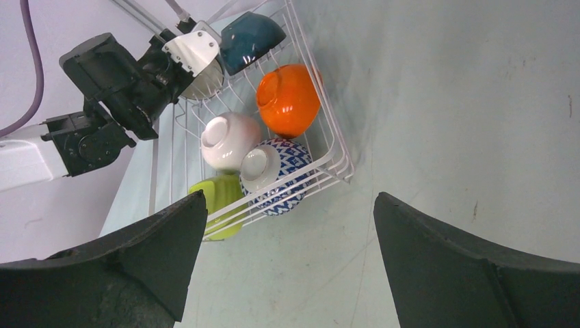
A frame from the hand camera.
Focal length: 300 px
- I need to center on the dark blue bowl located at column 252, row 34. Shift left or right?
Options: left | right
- left
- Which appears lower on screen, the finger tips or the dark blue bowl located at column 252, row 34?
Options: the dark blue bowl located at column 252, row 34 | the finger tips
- the finger tips
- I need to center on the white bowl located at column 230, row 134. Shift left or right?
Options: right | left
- left
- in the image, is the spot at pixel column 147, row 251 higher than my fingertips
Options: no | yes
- no
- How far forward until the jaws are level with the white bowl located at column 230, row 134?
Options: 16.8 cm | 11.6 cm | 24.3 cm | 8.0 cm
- 24.3 cm
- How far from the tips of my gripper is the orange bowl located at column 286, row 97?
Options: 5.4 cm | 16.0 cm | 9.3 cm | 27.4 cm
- 27.4 cm
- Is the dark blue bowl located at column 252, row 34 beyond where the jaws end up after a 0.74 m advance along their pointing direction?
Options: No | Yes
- No
